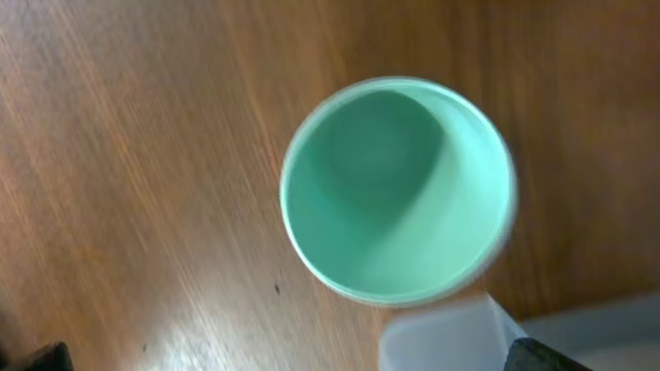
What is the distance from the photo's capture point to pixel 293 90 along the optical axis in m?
0.223

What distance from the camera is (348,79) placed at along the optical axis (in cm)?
22.1

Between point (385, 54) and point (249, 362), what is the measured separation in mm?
194

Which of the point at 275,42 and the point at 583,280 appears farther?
the point at 583,280

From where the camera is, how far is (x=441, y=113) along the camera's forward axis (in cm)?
21.7

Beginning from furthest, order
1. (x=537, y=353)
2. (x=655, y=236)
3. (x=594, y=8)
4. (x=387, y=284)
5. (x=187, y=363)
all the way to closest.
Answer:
(x=187, y=363) → (x=655, y=236) → (x=594, y=8) → (x=387, y=284) → (x=537, y=353)

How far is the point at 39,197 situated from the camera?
0.783ft

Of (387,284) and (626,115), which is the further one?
(626,115)

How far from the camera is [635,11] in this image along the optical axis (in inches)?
8.42

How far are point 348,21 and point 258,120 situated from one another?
0.209ft

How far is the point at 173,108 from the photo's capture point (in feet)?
0.738

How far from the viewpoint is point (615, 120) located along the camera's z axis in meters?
0.228

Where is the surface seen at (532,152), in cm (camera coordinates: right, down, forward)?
(10.0, -1.6, 23.2)

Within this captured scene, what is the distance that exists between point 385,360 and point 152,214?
161 mm

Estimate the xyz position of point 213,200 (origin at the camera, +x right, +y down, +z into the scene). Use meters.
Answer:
(-0.064, 0.008, 0.239)

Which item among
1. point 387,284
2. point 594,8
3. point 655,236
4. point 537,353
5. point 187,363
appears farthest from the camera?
point 187,363

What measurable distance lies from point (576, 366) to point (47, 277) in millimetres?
275

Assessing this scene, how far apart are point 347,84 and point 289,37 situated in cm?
3.6

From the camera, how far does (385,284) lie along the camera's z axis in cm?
17.4

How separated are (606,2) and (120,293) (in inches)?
11.47

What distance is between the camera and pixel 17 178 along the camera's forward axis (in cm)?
23.5

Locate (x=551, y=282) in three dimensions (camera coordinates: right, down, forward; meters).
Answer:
(0.121, 0.053, 0.252)

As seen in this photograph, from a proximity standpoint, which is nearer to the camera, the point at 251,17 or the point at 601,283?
the point at 251,17
